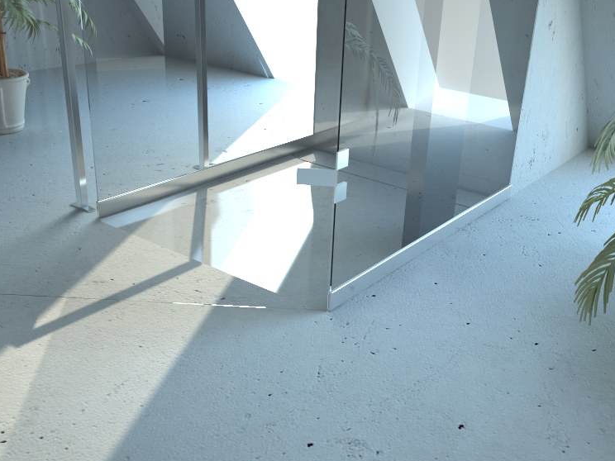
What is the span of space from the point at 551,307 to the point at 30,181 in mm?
1488

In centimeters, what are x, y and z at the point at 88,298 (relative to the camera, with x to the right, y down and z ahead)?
(-61, 19, 209)

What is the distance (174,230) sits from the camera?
1989 millimetres

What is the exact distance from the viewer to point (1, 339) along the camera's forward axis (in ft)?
6.17

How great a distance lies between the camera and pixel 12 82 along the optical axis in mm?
1853

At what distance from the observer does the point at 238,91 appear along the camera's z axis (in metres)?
1.83

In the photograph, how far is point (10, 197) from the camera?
1.98 m

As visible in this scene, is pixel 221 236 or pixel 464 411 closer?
pixel 464 411

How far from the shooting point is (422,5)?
2.01 metres

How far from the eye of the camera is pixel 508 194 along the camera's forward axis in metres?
2.94

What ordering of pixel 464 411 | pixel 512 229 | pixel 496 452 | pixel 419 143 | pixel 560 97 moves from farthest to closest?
pixel 560 97
pixel 512 229
pixel 419 143
pixel 464 411
pixel 496 452

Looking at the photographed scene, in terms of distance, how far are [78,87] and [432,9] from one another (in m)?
0.98

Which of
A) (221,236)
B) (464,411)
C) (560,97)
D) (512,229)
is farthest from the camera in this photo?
(560,97)

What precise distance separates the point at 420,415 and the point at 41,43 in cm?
125

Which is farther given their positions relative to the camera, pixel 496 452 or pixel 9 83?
pixel 9 83

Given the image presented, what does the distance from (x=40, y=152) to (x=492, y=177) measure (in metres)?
1.62

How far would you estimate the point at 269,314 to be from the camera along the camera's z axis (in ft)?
6.68

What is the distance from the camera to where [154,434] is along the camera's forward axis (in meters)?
1.56

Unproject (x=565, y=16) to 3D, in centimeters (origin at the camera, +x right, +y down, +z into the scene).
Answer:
(104, -86, 291)

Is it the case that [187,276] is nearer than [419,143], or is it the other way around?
[187,276]

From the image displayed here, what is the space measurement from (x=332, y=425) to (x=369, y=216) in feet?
2.28

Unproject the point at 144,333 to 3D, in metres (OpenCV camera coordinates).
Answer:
(-0.42, 0.27, 1.93)

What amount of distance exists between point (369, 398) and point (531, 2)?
65.1 inches
